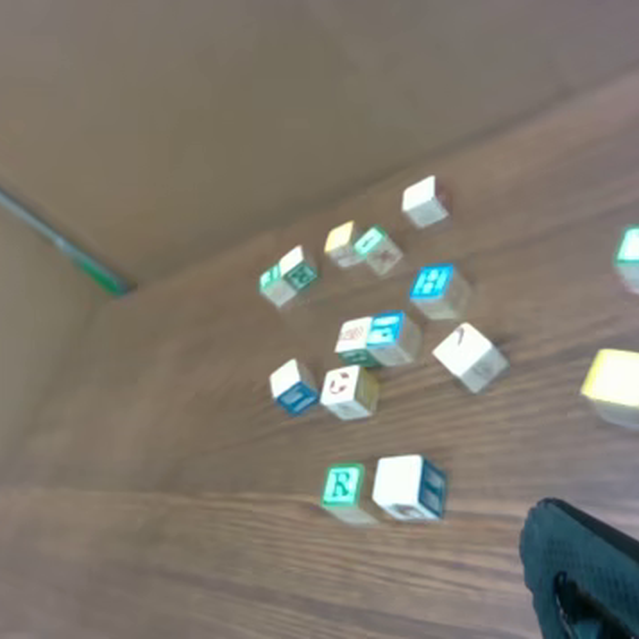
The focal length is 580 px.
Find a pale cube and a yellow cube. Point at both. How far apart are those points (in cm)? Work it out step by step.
Pale cube: pixel (469, 355), depth ≈ 37.9 cm
Yellow cube: pixel (632, 389), depth ≈ 29.1 cm
Gap across the image ≈ 5.0 cm
Depth gap = 37.9 − 29.1 = 8.8 cm
Straight-line distance = √(gap across the image² + depth gap²) = √(5.0² + 8.8²) = 10.1 cm
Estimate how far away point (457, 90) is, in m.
0.545
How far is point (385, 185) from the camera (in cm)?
64.7
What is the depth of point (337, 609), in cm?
37.1
